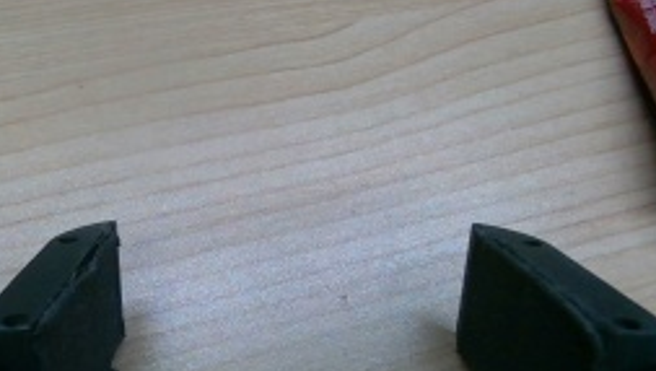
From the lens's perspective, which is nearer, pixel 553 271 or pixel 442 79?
pixel 553 271

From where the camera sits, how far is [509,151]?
0.138m

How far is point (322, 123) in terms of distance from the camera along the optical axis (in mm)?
135

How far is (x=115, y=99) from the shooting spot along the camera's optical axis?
0.130 m

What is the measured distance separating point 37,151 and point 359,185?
0.072 meters

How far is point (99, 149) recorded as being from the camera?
121 millimetres

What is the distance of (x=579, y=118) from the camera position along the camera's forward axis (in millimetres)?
147

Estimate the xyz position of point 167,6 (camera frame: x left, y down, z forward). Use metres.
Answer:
(0.044, -0.049, 0.151)

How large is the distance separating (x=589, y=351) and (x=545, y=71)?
0.106m

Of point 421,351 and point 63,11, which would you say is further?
point 63,11

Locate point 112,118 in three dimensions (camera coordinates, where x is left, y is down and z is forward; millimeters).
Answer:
(50, -16, 127)

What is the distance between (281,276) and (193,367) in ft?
0.081

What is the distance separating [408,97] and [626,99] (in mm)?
54

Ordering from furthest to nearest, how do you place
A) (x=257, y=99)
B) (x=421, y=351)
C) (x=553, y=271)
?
1. (x=257, y=99)
2. (x=421, y=351)
3. (x=553, y=271)

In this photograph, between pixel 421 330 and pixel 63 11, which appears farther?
pixel 63 11

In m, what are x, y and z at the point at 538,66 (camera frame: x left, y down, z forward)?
(-0.052, -0.030, 0.156)

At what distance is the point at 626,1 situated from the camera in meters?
0.167

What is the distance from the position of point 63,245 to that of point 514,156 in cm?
10.2

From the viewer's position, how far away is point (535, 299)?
7.2cm

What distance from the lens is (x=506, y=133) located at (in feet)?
0.462

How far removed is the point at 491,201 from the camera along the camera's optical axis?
5.06 inches

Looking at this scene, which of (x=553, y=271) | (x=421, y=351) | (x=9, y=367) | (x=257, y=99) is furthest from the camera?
(x=257, y=99)

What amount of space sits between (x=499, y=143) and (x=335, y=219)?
0.147 feet
